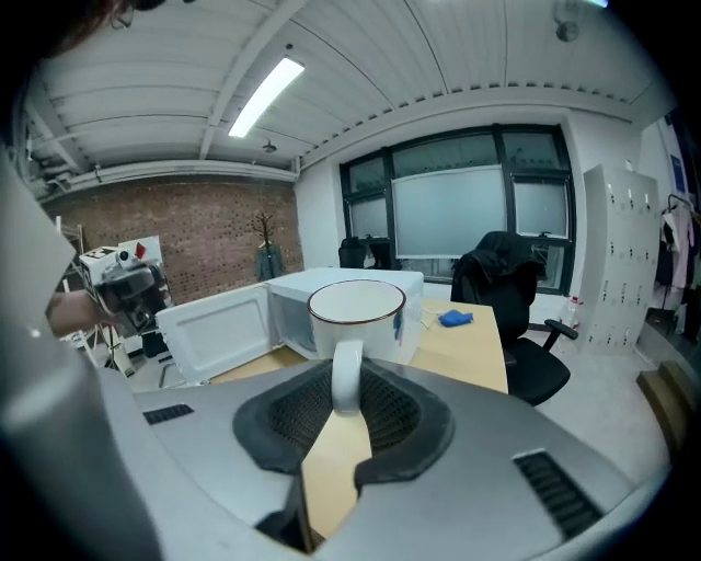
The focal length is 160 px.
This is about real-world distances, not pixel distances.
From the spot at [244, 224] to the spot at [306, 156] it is 184 cm.
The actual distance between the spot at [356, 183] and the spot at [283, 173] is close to 146 cm.
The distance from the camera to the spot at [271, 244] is 304 cm.
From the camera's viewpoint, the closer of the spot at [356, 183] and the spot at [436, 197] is the spot at [436, 197].
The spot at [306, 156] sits 290 cm from the camera.
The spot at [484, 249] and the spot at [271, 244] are 324 cm apart.
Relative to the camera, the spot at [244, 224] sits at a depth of 275 cm.
